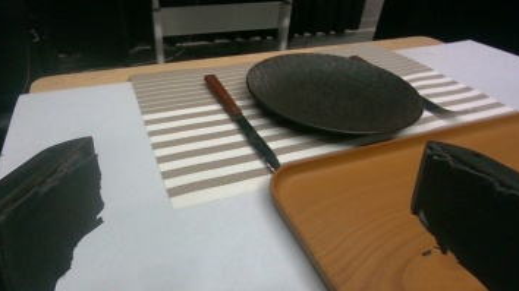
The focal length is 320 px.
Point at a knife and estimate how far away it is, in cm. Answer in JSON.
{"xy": [263, 149], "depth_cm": 31.3}
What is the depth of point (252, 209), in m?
0.254
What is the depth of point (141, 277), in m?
0.205
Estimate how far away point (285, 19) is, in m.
1.840
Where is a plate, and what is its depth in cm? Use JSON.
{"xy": [332, 92], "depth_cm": 40.6}
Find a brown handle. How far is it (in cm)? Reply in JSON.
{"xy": [217, 91], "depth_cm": 39.3}
